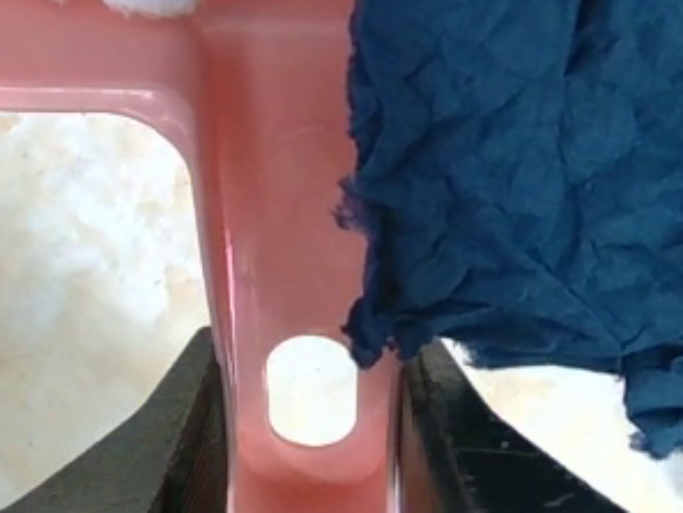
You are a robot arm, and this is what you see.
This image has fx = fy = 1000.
Input: Let me know the depth of point (155, 502). Tell me briefly.
Output: 8.6cm from the camera.
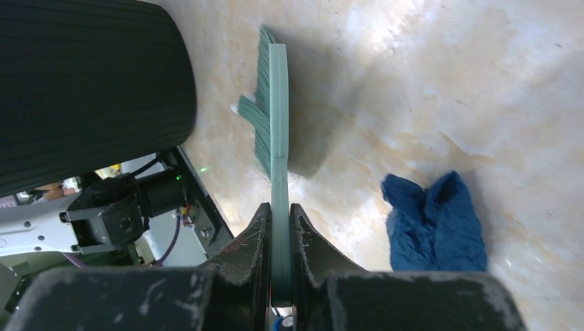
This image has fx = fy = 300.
Input: Let me know the depth of point (548, 115). Tell me briefly.
Output: 11.7cm from the camera.
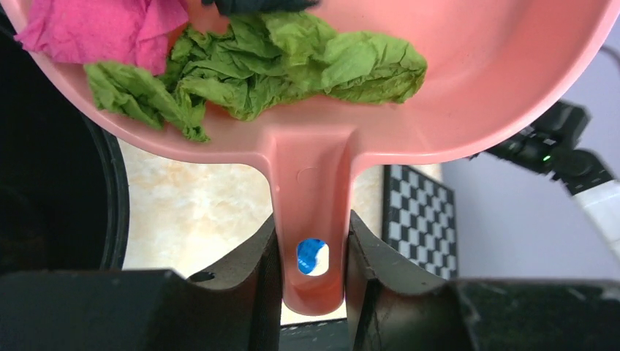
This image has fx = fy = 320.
Input: Let me know the depth of point (574, 186). Tell me briefly.
Output: 46.7cm from the camera.
